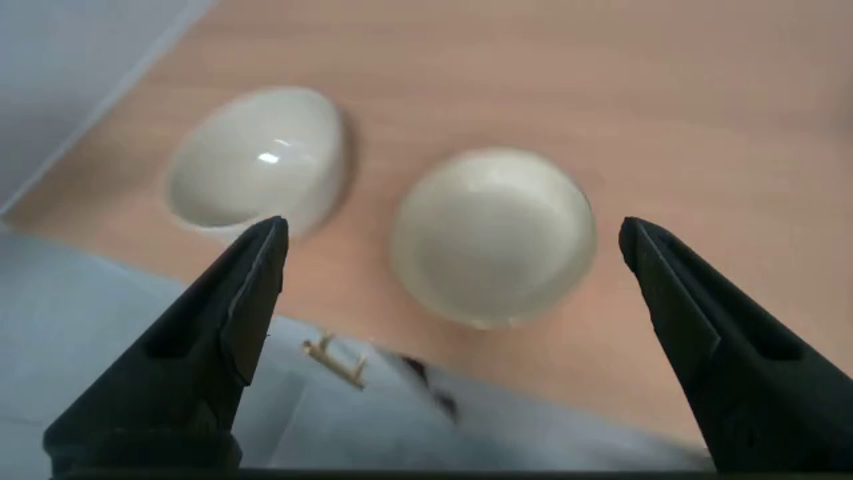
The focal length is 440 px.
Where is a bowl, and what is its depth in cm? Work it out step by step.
Pixel: (493, 238)
Edges: (417, 299), (567, 176)
Span in pixels = √((567 − 417)² + (299 − 176)²) = 194 px
Actual span ≈ 14.0 cm
Distance from the camera = focal length × actual span ÷ span in pixels = 440 × 14.0 ÷ 194 = 31.8 cm
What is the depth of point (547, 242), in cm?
31.8
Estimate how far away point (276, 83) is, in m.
0.503
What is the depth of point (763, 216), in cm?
29.0
